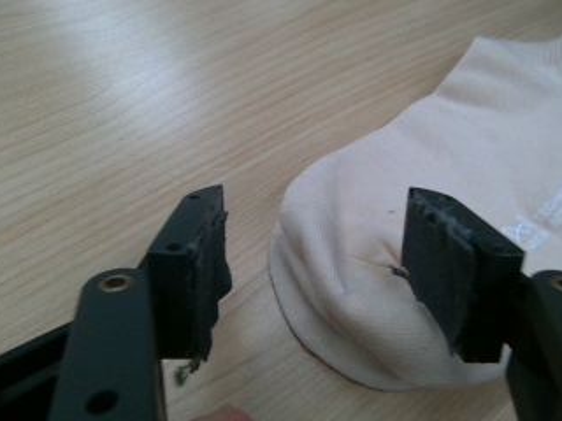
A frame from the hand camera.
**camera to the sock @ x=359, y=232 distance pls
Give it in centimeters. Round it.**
Roughly 11 cm from the viewpoint.

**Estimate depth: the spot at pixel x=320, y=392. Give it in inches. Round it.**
Its depth is about 4 in.

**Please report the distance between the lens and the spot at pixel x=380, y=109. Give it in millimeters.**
Roughly 166 mm from the viewpoint.

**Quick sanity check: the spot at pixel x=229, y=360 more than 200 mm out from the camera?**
No.

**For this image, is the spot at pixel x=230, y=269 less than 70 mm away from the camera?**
No.

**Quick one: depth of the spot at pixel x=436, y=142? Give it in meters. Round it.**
0.14 m.

